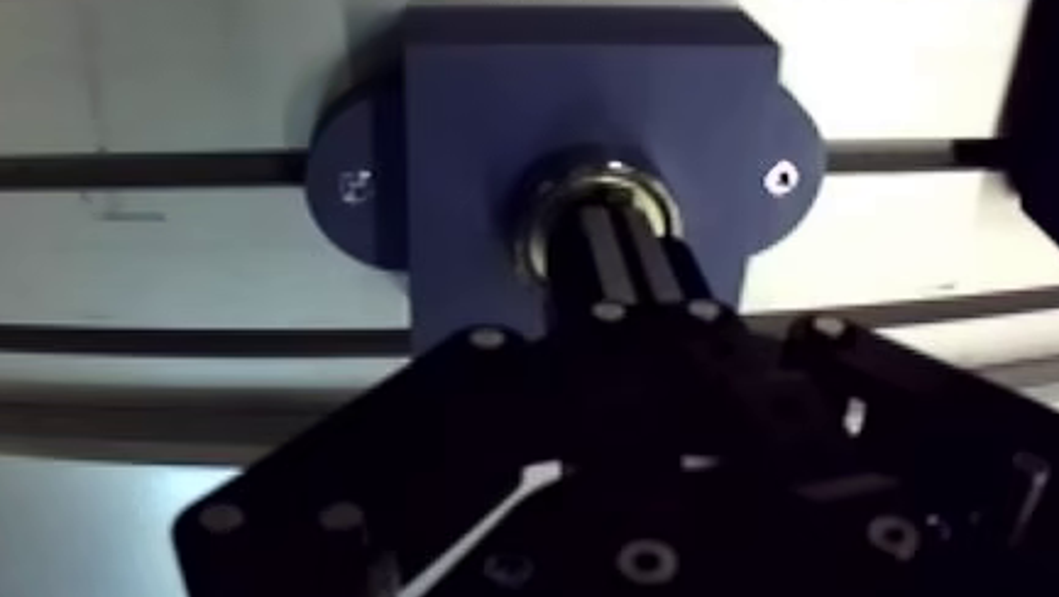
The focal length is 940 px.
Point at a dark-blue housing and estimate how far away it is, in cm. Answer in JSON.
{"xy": [495, 94], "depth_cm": 17.9}
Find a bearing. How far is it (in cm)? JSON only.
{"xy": [600, 174], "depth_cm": 18.0}
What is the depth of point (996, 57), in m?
0.206
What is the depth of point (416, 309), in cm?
19.9
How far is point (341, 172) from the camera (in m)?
0.201
